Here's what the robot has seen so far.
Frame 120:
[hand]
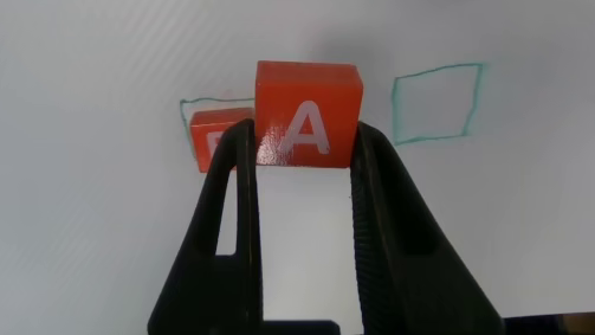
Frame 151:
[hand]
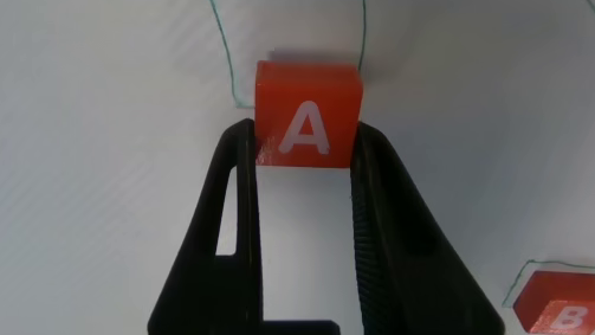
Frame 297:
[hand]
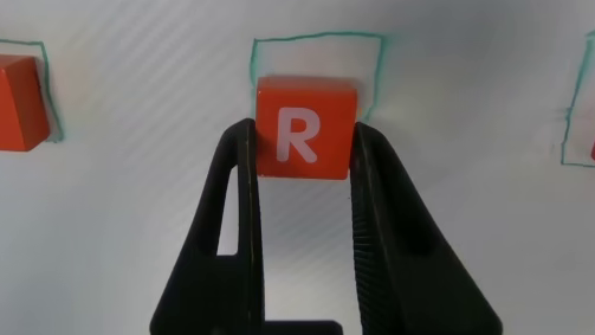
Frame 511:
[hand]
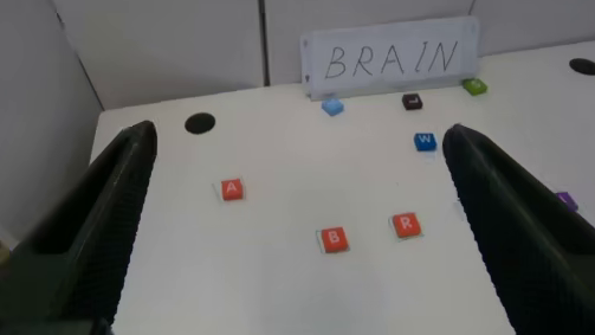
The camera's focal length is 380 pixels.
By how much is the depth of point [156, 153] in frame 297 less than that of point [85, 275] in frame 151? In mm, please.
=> 56
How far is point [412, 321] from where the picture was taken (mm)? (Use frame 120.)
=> 69
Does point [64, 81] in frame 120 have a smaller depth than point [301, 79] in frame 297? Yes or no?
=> No.
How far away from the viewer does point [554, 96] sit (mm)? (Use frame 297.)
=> 135
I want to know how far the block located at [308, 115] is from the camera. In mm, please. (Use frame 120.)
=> 112
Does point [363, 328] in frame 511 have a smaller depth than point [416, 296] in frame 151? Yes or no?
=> No.
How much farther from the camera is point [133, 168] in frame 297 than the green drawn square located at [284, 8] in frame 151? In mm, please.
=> 23
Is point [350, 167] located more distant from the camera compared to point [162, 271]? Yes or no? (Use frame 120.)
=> No.
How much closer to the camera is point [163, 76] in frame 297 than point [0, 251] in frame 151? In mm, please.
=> 57
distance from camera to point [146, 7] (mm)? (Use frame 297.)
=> 114
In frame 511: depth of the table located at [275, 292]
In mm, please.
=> 508
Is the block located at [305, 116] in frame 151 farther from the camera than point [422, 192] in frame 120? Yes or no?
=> No.
